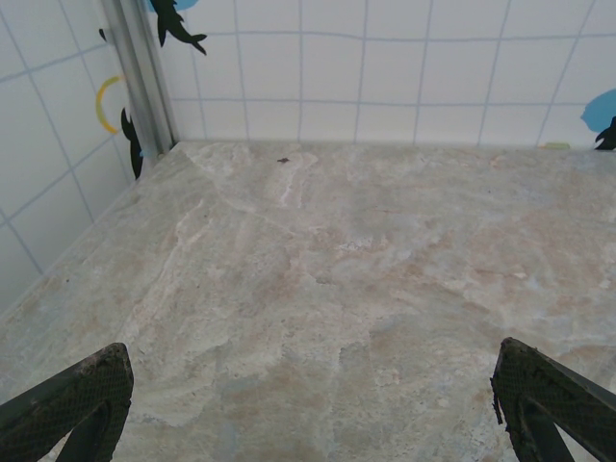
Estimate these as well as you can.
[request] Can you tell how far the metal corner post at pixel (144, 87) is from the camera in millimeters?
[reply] 466mm, roughly.
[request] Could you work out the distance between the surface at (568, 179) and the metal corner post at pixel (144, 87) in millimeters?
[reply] The distance is about 488mm.
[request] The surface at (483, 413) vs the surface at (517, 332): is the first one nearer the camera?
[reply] Yes.
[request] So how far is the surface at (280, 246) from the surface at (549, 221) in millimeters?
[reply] It's about 227mm.
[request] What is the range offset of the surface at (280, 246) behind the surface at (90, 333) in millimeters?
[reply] 62mm more distance.
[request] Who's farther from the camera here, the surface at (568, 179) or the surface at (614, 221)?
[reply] Farther: the surface at (568, 179)
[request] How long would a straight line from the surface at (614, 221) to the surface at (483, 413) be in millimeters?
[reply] Straight line: 228mm.
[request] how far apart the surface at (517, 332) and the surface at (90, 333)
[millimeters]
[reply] It comes to 271mm.
